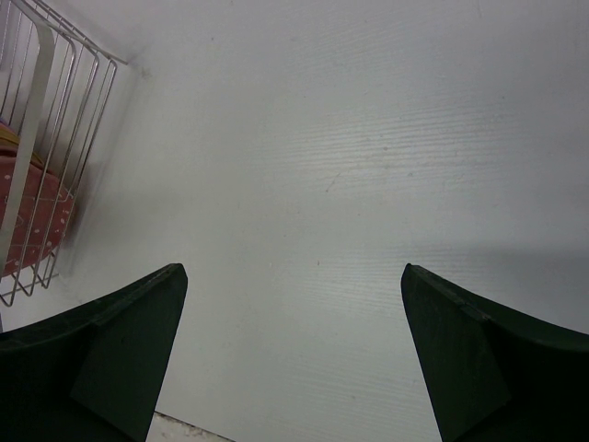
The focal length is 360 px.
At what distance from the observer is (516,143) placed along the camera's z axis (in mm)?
251

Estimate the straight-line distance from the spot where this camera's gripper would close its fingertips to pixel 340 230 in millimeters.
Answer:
181

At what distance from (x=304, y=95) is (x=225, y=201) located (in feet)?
0.449

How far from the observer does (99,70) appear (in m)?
0.461

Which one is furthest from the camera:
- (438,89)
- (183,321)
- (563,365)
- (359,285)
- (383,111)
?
(183,321)

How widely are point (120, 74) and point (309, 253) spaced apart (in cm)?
32.9

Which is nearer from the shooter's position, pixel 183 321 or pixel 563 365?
pixel 563 365

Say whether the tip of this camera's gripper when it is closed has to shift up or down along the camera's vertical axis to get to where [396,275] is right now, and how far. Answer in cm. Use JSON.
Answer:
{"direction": "down", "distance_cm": 2.6}

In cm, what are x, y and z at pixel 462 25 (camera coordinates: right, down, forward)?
(12.4, -14.0, 25.9)

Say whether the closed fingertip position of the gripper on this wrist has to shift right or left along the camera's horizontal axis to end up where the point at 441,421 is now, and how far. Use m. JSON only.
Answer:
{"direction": "right", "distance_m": 0.045}

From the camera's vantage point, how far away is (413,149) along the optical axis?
285mm

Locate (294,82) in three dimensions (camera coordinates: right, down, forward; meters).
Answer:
(0.003, -0.125, 0.330)

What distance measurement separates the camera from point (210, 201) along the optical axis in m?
0.396

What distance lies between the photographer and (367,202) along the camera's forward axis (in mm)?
309

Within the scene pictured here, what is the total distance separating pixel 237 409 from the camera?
16.16 inches

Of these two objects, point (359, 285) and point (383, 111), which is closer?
point (383, 111)

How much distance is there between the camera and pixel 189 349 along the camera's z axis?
440 mm

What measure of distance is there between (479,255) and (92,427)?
266mm

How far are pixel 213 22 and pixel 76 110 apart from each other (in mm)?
254

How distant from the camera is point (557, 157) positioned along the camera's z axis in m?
0.240

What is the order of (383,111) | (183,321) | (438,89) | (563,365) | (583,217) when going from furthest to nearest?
(183,321), (383,111), (438,89), (583,217), (563,365)

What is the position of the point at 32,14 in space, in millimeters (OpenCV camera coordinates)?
(-249, -198, 346)

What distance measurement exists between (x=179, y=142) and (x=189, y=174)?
38 mm

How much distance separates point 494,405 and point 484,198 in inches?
8.54

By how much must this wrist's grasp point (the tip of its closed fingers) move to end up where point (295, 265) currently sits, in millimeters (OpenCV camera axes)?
(4, 24, 202)

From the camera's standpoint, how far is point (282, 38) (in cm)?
33.1

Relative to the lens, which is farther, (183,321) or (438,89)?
(183,321)
